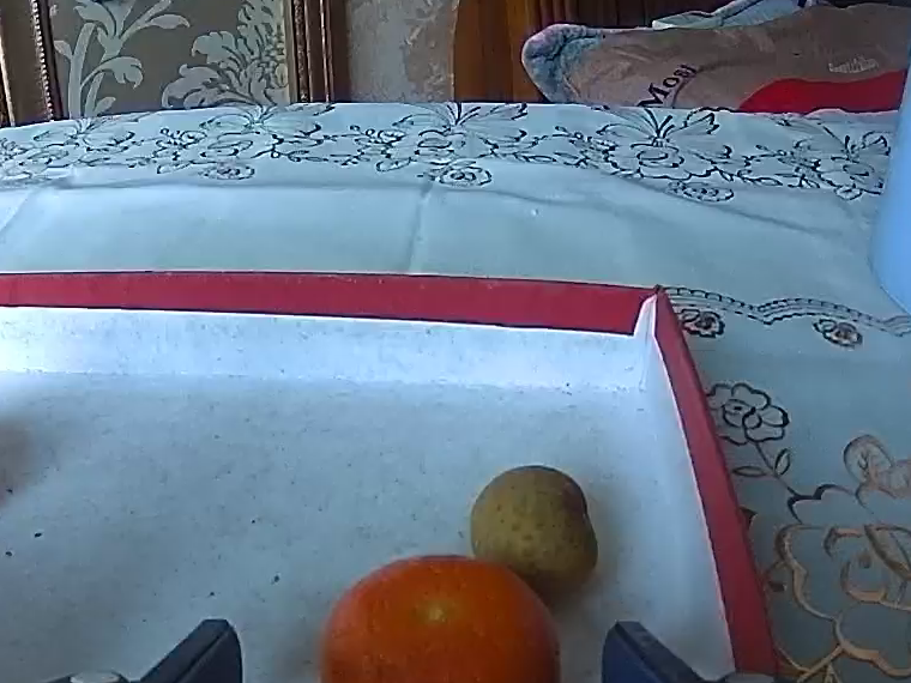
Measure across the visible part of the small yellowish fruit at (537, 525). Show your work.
Real size: about 3.0 cm
Opposite edges: (482, 490), (597, 564)
Size in the image = sqrt((597 - 482)^2 + (564 - 490)^2) = 137 px
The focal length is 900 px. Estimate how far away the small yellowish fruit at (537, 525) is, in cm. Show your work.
Depth = focal length * real size / size in the image = 900 * 3.0 / 137 = 19.7 cm
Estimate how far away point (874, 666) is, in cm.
17.8
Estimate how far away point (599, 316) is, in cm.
25.5
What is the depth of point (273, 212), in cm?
39.4
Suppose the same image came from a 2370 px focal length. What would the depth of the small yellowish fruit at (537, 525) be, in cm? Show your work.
Depth = focal length * real size / size in the image = 2370 * 3.0 / 137 = 51.9 cm
